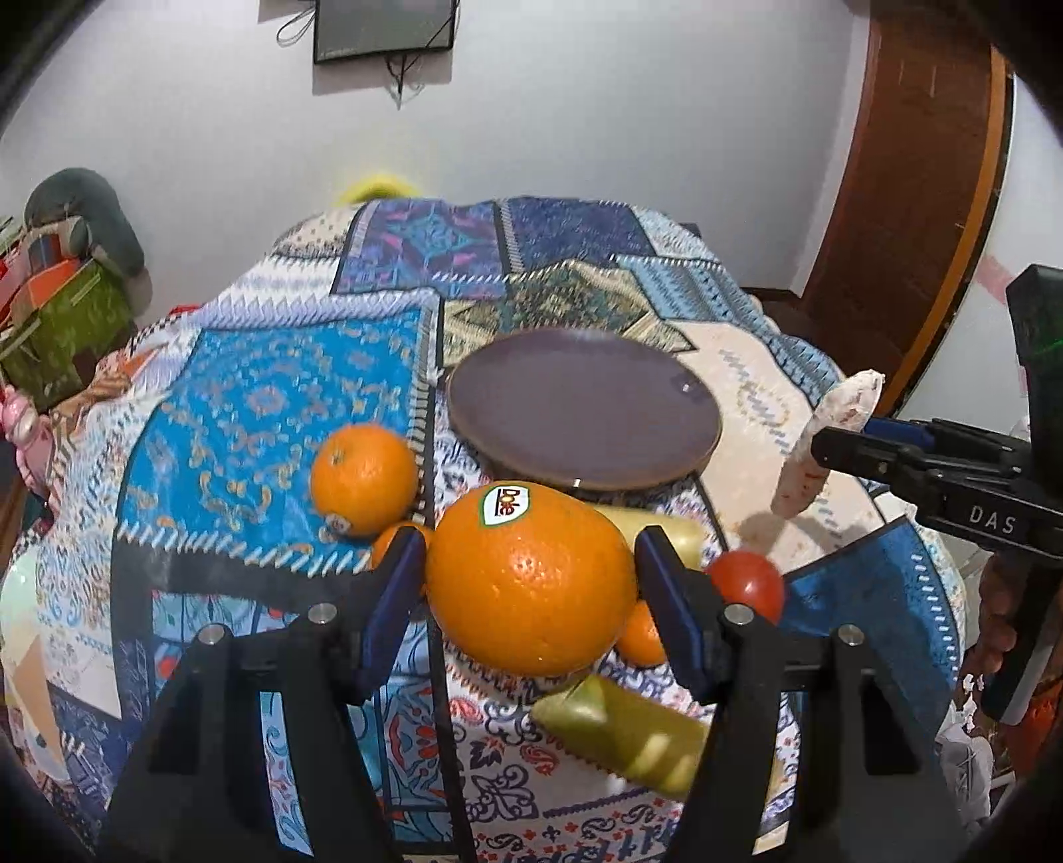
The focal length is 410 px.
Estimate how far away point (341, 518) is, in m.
0.187
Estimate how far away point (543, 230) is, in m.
0.527
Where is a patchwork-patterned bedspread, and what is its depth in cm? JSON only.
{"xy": [190, 522], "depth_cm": 17.7}
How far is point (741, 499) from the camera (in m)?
0.245
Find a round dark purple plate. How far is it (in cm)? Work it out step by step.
Position in the image: (570, 409)
Edges: (448, 396), (720, 421)
Apparent size = sqrt((720 - 448)**2 + (421 - 396)**2) = 273 px
Real size ~ 18.8 cm
Distance = focal length * real size / apparent size = 410 * 18.8 / 273 = 28.2 cm
